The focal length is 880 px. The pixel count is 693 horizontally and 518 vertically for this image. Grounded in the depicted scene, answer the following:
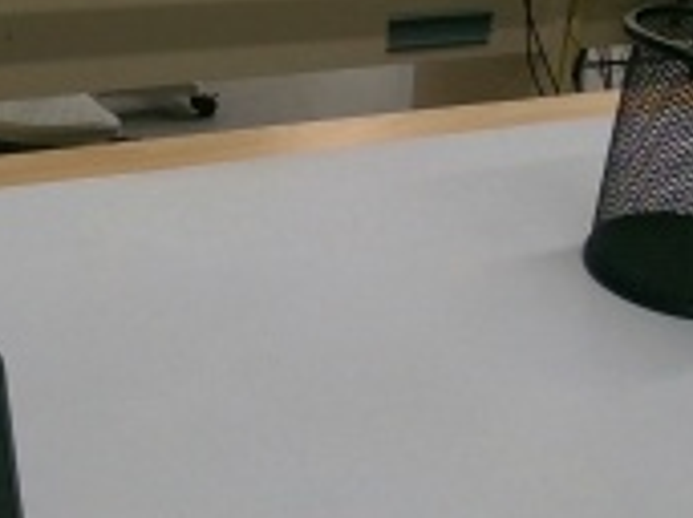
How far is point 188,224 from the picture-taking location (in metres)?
0.393

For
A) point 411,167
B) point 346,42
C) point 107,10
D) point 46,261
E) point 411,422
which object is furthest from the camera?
point 346,42

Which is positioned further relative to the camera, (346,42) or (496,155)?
(346,42)

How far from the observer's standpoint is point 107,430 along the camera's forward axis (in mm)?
267

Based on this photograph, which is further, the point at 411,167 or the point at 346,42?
the point at 346,42

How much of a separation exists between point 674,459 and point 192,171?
0.275 meters

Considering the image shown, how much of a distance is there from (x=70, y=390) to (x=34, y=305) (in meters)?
0.058

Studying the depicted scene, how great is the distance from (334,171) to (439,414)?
201 mm

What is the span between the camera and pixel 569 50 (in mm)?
1765

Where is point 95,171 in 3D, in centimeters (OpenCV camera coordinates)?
(-14.3, -4.9, 50.6)

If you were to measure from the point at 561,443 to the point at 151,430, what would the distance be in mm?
127

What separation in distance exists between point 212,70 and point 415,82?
2.339 feet

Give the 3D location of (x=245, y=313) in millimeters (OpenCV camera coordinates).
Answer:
(-38, 21, 331)

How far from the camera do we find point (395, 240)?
15.26 inches

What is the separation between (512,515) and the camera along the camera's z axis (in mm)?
242

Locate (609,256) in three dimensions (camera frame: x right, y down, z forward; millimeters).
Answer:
(105, 0, 354)

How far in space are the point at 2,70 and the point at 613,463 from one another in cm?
134.5

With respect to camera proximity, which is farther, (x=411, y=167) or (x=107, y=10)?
(x=107, y=10)

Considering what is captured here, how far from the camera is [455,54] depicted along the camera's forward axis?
5.532ft

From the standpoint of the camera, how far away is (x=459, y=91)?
193.4 centimetres

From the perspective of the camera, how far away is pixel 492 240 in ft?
1.282

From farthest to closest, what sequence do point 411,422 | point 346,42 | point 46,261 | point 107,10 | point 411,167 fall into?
1. point 346,42
2. point 107,10
3. point 411,167
4. point 46,261
5. point 411,422

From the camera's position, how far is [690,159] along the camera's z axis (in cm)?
31.6
